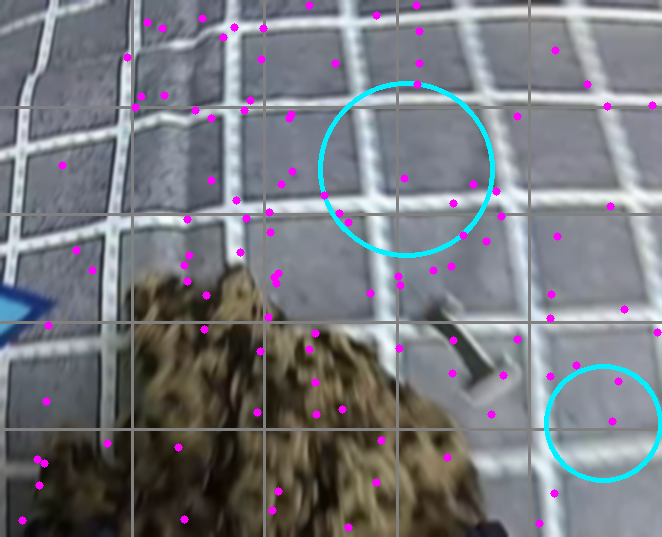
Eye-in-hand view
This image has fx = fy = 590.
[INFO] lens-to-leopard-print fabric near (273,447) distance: 11.5 cm.
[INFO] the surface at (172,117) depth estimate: 16.3 cm.
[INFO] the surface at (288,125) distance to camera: 15.6 cm.
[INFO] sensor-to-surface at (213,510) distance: 11.3 cm.
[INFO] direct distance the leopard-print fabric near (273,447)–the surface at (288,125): 8.5 cm.
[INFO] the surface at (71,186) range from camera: 15.9 cm.
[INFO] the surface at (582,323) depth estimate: 12.5 cm.
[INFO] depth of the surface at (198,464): 11.6 cm.
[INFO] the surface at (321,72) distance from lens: 16.1 cm.
